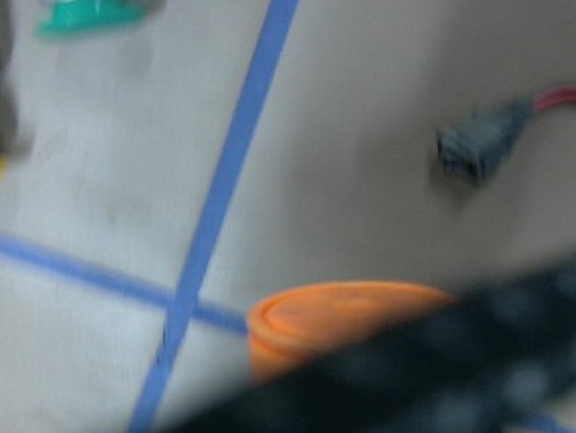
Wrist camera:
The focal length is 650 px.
| point (538, 240) camera range | 26.8 cm. |
| straight-line distance point (110, 305) to point (131, 247) | 2.8 cm. |
| depth reading for point (172, 330) | 28.5 cm. |
| depth at point (131, 247) | 27.5 cm. |
